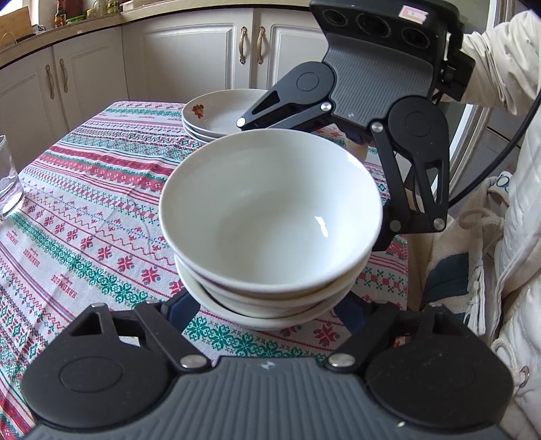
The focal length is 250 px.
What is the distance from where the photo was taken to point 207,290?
0.11 meters

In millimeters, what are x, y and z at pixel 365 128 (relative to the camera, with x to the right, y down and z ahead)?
(62, -64, 144)

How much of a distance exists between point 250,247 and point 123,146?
0.30 m

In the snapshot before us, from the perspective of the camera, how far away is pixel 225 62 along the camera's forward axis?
2.508 feet

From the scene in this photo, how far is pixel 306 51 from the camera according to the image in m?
0.68

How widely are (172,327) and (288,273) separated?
0.07 meters

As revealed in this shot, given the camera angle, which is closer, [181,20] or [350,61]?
[350,61]

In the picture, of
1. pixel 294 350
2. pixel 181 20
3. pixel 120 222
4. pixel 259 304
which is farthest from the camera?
pixel 181 20

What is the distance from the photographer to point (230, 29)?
666 mm

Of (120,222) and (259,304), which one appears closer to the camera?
(259,304)

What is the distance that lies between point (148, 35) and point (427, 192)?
114.1cm

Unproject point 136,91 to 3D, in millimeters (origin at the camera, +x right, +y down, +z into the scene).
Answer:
(-619, -645, 944)

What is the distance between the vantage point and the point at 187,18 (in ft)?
2.14

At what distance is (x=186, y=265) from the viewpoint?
0.303ft

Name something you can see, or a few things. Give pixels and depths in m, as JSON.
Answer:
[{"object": "tabletop", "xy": [84, 202], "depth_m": 0.235}]

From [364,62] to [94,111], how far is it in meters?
1.11

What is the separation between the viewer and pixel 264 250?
0.14m

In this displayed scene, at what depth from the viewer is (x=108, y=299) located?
16.4 cm
